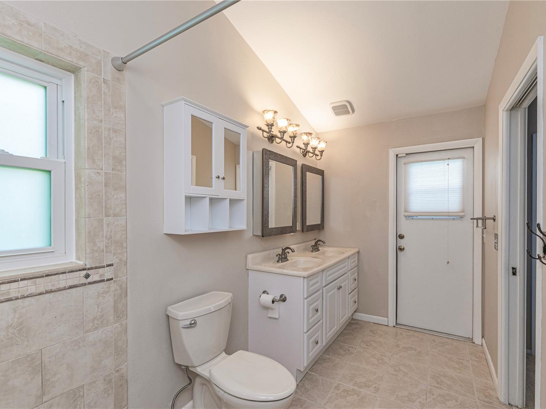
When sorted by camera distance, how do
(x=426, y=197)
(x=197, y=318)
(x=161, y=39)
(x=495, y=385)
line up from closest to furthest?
(x=161, y=39)
(x=197, y=318)
(x=495, y=385)
(x=426, y=197)

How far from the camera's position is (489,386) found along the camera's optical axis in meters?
2.08

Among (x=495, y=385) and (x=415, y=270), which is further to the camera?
(x=415, y=270)

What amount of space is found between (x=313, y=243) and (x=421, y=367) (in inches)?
62.2

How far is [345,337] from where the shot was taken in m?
2.96

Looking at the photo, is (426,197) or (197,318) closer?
(197,318)

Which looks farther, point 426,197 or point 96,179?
point 426,197

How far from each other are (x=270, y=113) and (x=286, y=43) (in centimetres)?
57

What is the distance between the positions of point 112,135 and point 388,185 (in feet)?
9.03

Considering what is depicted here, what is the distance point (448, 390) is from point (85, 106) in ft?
9.62

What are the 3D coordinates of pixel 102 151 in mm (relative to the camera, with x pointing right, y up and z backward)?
(-827, 259, -1408)

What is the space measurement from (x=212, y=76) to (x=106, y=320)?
1.69 meters

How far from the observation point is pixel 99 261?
1.40 m

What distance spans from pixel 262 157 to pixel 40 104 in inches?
59.2

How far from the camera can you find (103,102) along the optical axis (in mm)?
1411

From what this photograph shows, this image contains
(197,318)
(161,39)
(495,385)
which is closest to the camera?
(161,39)

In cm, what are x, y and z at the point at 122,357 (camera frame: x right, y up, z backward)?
(-78, -80, -151)

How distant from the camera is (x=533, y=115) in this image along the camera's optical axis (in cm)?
243

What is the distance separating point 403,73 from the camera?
2.53m

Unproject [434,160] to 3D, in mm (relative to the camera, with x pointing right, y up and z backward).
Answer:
(1753, 481, -3027)

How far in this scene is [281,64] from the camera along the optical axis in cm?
261

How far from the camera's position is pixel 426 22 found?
79.6 inches

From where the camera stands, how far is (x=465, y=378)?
221 cm
